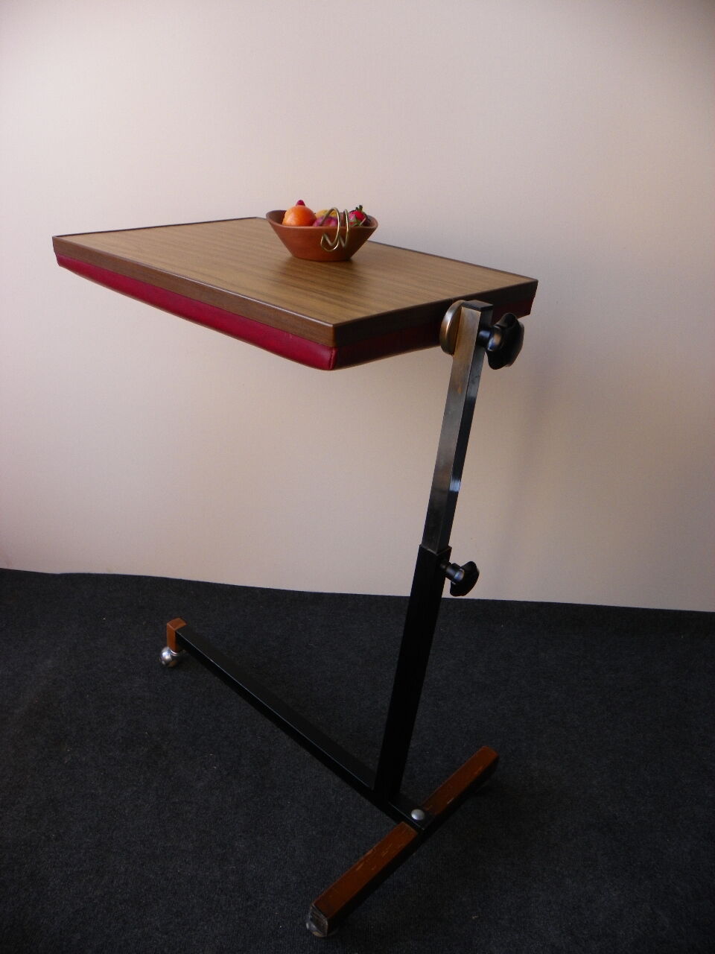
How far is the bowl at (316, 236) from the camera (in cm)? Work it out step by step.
Edge pixels: (268, 223), (377, 223)
Actual size ≈ 14.5 cm
Size in pixels = 377 - 268 = 109 px
Focal length ≈ 720 px
Depth = focal length × actual size / size in pixels = 720 × 14.5 / 109 = 95.8 cm
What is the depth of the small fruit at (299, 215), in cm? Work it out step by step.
Edge pixels: (283, 217), (316, 217)
Actual size ≈ 4.4 cm
Size in pixels = 316 - 283 = 33 px
Depth = focal length × actual size / size in pixels = 720 × 4.4 / 33 = 96.0 cm
